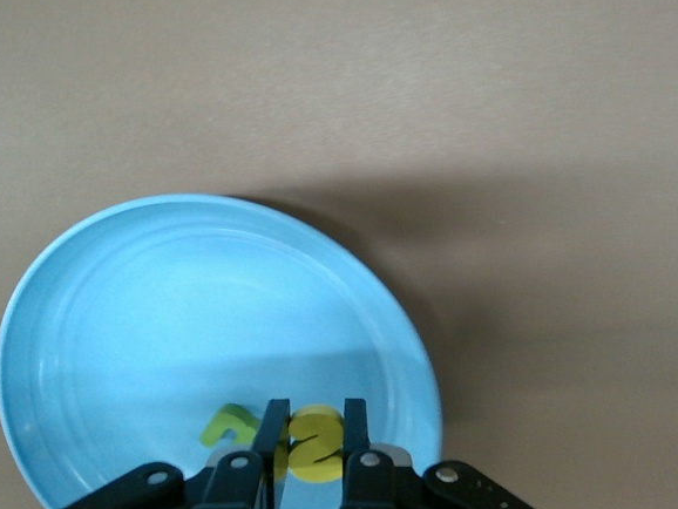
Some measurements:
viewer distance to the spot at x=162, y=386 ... 21 centimeters.
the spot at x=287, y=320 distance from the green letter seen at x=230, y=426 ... 6 centimeters.
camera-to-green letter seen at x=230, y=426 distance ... 21 centimeters.
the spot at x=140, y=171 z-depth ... 20 centimeters.
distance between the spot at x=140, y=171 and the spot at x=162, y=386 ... 10 centimeters.
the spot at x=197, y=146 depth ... 19 centimeters.
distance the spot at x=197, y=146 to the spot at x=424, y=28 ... 10 centimeters.
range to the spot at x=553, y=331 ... 20 centimeters.
